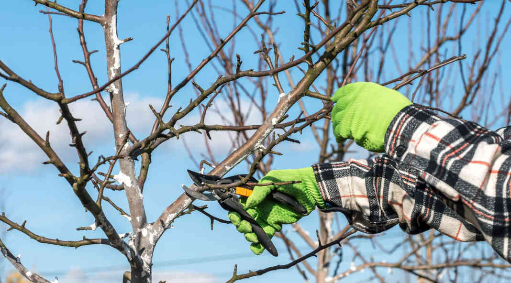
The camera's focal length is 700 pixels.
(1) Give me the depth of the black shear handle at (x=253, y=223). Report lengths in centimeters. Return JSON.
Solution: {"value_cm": 118.5}
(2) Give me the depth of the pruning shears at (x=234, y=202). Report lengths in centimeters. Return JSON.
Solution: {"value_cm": 117.9}
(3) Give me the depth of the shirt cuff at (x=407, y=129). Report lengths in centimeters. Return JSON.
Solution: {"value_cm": 100.3}
